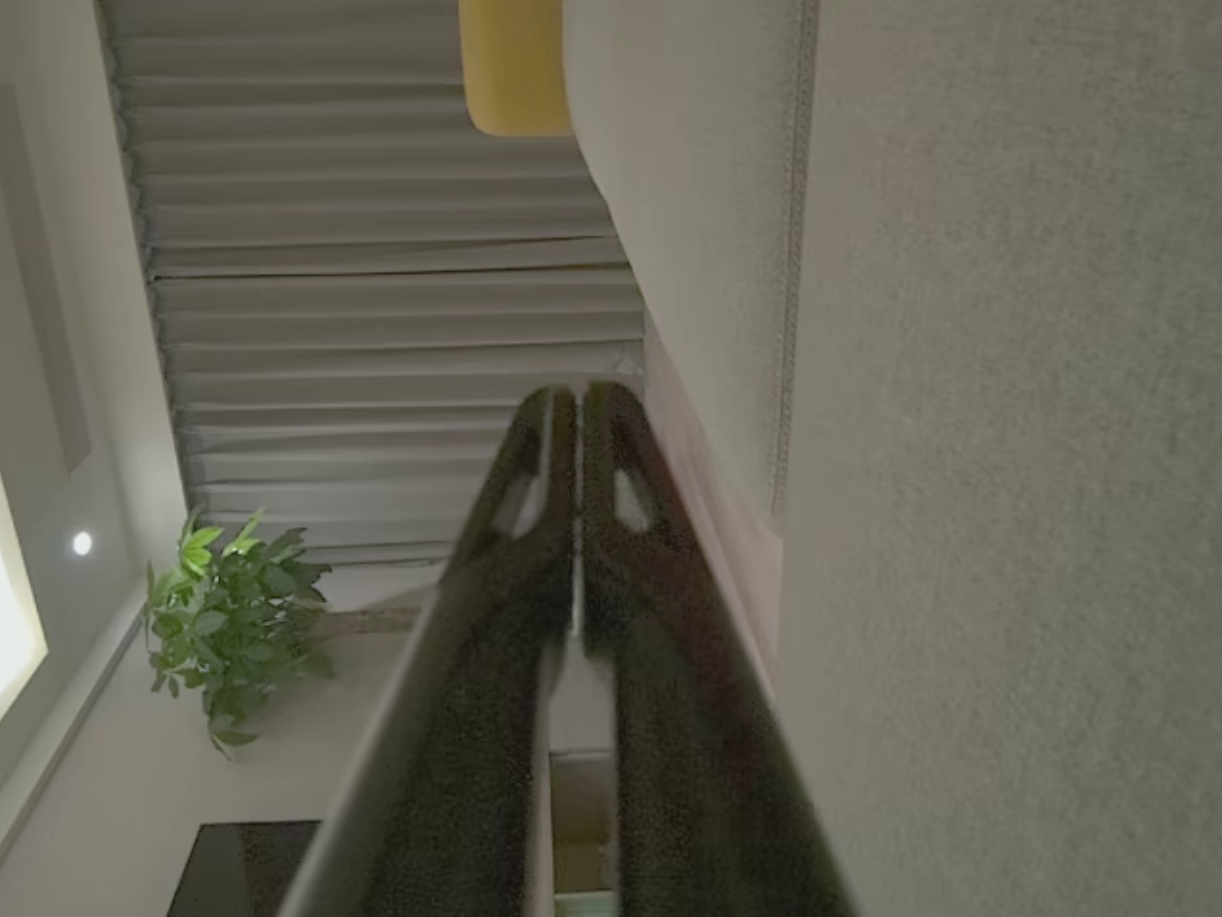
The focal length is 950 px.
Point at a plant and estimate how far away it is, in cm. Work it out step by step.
Position in the image: (231, 612)
Edges: (151, 646), (316, 623)
Span in pixels = √((316 − 151)² + (646 − 623)²) = 167 px
True span ≈ 57.5 cm
Distance from the camera = focal length × true span / span in pixels = 950 × 57.5 / 167 = 327.1 cm
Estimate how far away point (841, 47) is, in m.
0.342
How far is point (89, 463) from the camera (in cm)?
383.9
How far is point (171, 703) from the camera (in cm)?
347.1
